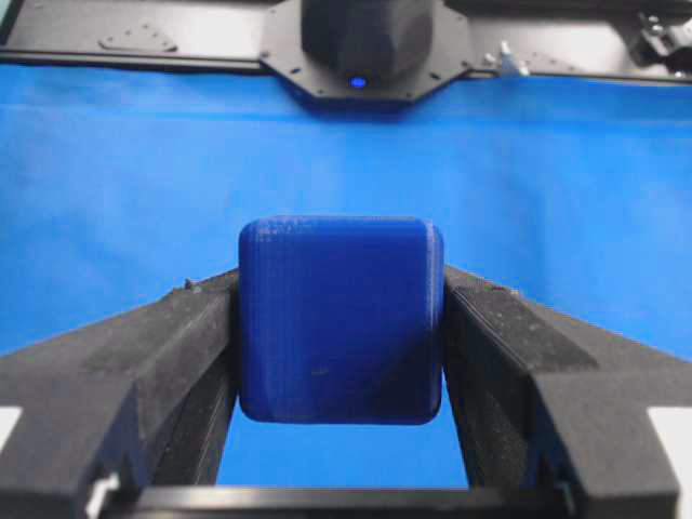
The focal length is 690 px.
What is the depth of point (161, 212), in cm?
53.6
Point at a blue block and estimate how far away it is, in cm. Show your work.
Location: (341, 319)
Endpoints: (341, 217), (341, 423)
Size in pixels = 423 - 217 = 206 px
True size ~ 4.2 cm
Distance = focal length * true size / size in pixels = 690 * 4.2 / 206 = 14.1 cm
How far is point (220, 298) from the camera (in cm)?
13.6
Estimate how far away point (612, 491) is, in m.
0.083
